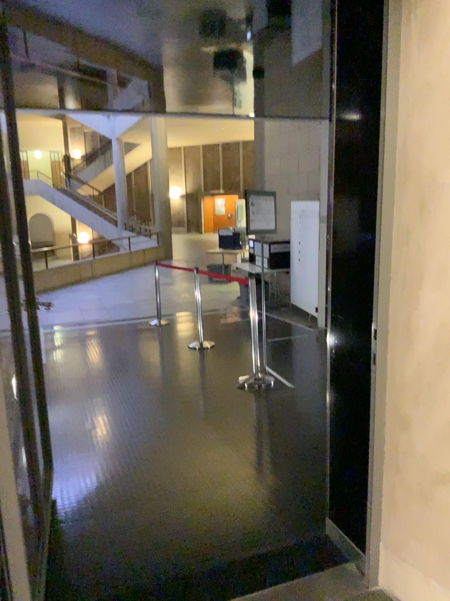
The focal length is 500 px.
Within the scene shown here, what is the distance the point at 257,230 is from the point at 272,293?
0.61m

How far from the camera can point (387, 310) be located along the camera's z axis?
70.6 inches

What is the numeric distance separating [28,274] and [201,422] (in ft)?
6.65

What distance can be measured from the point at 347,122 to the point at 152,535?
2.07 metres

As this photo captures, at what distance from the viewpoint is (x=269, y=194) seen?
15.0 feet

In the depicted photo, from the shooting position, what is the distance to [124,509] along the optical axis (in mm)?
2611

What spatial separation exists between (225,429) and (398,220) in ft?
7.72

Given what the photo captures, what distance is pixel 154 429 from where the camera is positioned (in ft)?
11.7

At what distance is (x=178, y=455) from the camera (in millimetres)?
3205

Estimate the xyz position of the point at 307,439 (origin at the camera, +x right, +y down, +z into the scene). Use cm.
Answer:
(56, 98, 337)

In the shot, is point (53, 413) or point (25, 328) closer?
point (25, 328)

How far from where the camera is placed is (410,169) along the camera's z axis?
1.67m

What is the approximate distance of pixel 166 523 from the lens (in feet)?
8.16

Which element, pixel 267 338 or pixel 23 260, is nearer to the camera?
pixel 23 260

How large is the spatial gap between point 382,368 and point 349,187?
0.72 meters

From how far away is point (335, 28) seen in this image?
1912 mm

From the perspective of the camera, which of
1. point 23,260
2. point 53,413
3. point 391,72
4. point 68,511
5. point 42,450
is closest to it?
point 391,72

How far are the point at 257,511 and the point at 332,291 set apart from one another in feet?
4.02

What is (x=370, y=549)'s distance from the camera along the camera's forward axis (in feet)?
6.72

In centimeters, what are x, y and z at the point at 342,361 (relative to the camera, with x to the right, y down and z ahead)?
(51, 29, 216)

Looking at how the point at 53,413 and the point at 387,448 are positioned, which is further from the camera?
the point at 53,413

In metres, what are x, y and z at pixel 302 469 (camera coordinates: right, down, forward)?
(0.47, 1.04, 2.95)

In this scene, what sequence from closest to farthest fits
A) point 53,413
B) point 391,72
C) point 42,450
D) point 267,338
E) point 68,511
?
point 391,72
point 42,450
point 68,511
point 53,413
point 267,338
